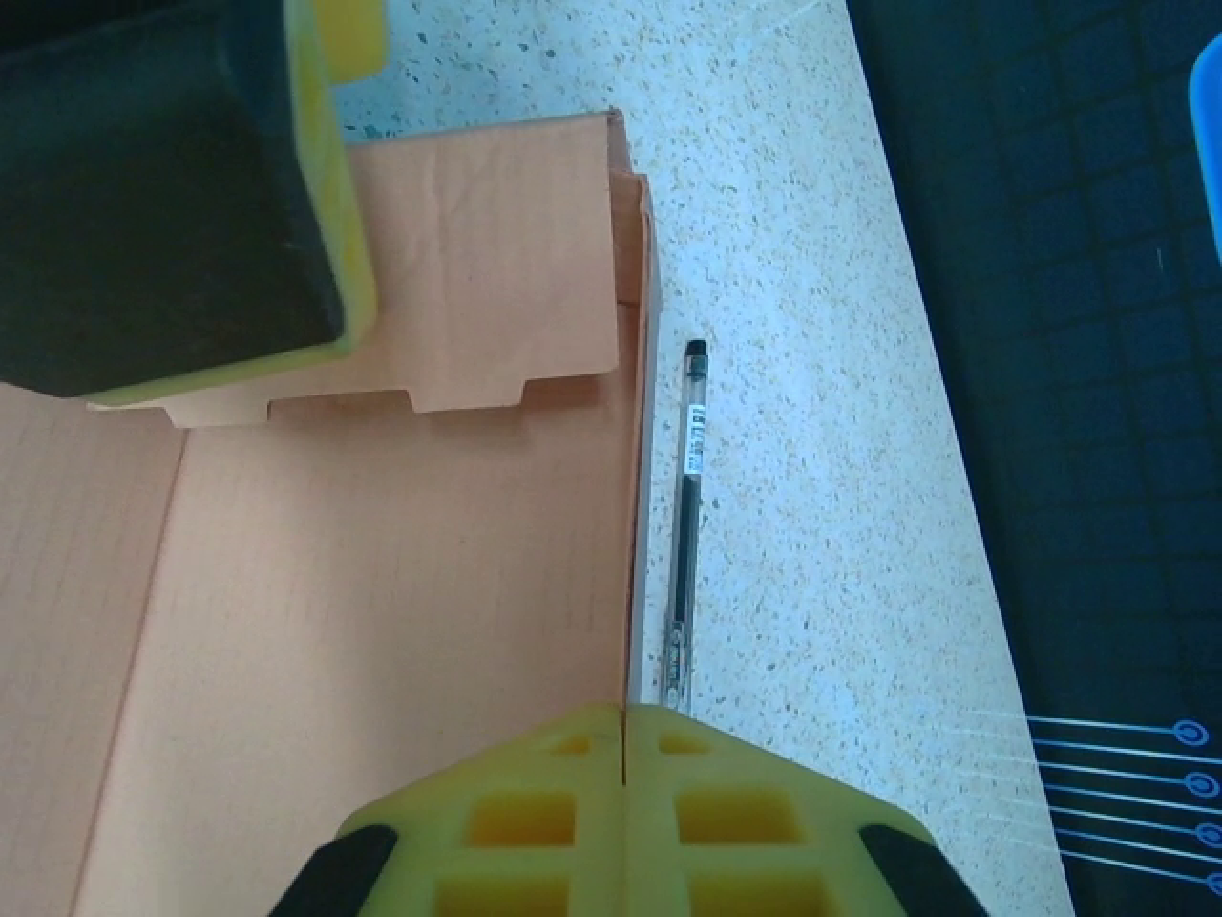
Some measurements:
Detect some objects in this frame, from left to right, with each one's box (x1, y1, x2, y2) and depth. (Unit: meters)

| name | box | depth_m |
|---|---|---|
| cardboard box | [0, 115, 655, 917] | 0.137 |
| black pen | [663, 340, 708, 713] | 0.252 |
| black mat | [850, 0, 1222, 915] | 0.415 |

